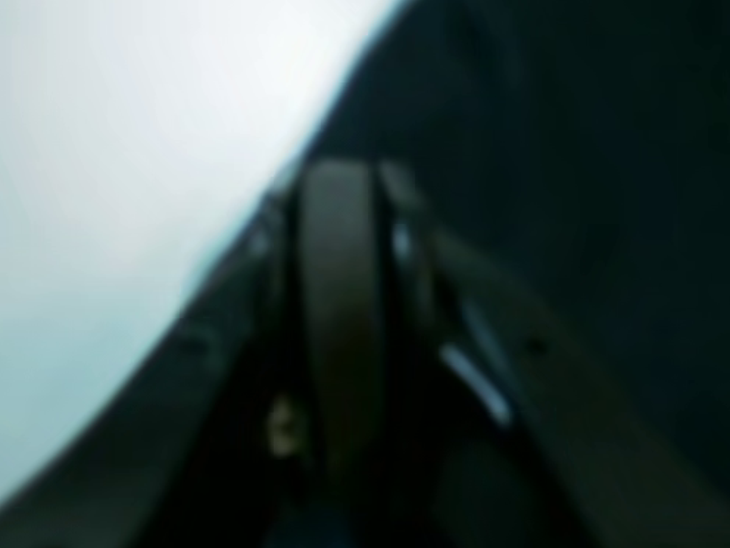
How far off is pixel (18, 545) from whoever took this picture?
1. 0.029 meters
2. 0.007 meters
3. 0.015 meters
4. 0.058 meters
4
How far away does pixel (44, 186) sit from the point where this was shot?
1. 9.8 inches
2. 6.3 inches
1
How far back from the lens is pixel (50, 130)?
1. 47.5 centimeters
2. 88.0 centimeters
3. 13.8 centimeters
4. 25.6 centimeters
4
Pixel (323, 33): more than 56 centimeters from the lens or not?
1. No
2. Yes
1
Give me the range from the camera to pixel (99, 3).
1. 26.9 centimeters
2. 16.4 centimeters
1
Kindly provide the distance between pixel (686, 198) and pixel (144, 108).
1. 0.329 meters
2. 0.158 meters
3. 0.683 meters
2
